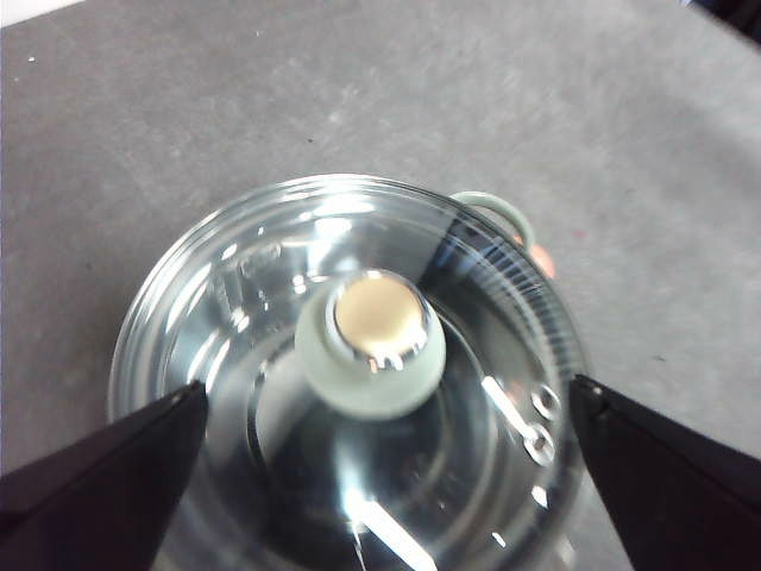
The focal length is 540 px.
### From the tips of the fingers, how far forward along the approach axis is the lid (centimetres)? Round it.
around 9 centimeters

